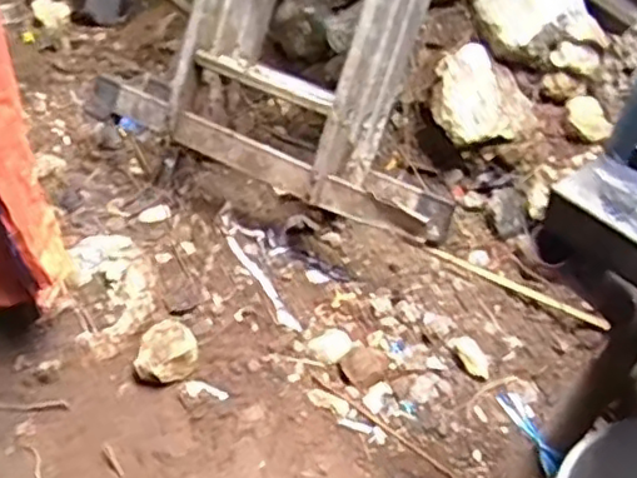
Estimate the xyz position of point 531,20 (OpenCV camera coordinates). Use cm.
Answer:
(41.9, -43.0, 145.4)

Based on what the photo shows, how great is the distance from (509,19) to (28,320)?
3.532 feet

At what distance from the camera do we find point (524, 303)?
133.3 centimetres

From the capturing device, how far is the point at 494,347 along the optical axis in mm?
1271

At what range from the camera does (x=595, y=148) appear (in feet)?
4.762

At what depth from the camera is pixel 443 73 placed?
1.528 m

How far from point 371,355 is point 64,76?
1146 mm

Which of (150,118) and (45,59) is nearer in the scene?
(150,118)

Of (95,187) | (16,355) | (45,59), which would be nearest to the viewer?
(16,355)

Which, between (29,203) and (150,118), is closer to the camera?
(29,203)

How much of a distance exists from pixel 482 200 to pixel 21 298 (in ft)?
2.874

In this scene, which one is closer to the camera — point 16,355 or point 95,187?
point 16,355

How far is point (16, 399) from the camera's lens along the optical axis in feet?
3.824

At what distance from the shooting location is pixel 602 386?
0.839 metres

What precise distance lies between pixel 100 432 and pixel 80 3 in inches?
54.32

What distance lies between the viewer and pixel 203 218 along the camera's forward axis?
1.502 m

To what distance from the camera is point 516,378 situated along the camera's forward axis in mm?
1226

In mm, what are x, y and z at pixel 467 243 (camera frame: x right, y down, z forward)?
(290, 9, 1441)

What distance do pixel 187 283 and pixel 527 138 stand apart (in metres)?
0.732

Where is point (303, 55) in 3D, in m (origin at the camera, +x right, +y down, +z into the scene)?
(-0.036, -0.438, 1.785)

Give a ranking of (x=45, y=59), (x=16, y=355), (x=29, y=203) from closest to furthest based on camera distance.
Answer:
1. (x=29, y=203)
2. (x=16, y=355)
3. (x=45, y=59)

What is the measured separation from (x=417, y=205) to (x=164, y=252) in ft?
1.606

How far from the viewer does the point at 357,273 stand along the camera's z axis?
140.9cm
